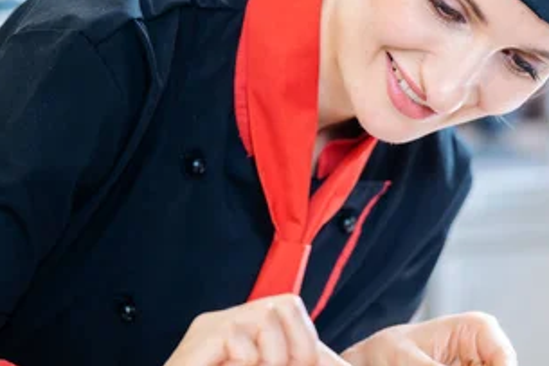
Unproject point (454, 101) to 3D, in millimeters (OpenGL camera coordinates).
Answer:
(153, 69, -1322)

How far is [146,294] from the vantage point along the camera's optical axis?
4.84ft

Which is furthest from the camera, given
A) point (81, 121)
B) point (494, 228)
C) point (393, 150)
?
point (494, 228)

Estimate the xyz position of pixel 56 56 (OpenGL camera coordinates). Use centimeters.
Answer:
(-18, 10, -130)

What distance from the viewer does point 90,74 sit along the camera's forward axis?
4.32 feet

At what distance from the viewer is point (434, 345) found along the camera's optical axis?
1483 mm

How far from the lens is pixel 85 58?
131 cm

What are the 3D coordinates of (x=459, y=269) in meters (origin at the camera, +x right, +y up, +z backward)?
(0.38, -0.18, -3.16)

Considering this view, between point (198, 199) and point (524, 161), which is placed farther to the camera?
point (524, 161)

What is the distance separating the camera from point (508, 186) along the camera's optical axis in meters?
3.14

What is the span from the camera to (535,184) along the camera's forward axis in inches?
125

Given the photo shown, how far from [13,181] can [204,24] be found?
31 cm

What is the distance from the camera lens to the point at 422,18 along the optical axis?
1.29 m

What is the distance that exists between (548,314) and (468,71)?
2109mm

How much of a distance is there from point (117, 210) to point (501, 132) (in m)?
2.37

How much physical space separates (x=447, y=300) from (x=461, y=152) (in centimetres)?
144

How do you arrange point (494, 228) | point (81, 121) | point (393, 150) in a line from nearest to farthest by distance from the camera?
point (81, 121) → point (393, 150) → point (494, 228)

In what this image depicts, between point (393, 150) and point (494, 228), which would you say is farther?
point (494, 228)

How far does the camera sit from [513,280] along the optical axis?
3.26 metres

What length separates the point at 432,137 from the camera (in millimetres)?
1685

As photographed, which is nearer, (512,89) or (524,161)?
(512,89)

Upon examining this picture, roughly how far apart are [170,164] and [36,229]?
208mm

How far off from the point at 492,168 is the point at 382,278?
1.66 m
